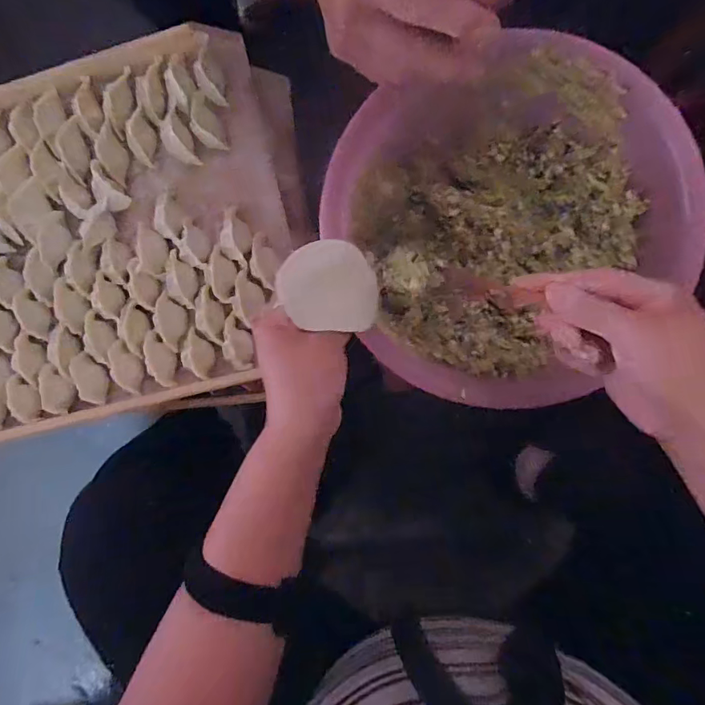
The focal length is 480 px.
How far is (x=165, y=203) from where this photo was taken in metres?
0.427

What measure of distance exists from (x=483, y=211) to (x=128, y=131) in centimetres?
33.9

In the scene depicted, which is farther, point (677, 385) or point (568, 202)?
point (568, 202)

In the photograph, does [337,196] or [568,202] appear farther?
[568,202]

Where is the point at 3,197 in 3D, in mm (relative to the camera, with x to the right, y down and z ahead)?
(-332, -148, 418)

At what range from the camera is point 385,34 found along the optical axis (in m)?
0.306

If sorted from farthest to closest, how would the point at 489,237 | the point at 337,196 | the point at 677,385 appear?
the point at 489,237, the point at 337,196, the point at 677,385

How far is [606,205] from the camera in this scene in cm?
45.9

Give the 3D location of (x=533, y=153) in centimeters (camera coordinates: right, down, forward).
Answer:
(16.9, -19.2, 48.2)

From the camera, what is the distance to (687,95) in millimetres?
625

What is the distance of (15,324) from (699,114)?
808 mm

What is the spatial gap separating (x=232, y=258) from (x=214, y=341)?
0.079m

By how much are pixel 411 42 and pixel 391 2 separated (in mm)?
27

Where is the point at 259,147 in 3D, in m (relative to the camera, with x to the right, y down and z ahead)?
(-0.092, -0.200, 0.455)

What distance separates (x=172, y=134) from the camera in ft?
1.378

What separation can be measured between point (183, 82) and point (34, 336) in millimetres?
276

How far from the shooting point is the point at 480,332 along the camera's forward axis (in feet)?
1.498

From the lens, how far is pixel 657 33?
0.598m

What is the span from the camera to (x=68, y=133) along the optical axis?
424 mm

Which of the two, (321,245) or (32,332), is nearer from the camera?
(321,245)

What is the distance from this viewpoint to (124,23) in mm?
899

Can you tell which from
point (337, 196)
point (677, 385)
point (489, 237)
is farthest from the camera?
point (489, 237)

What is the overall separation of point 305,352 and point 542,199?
30.0 cm
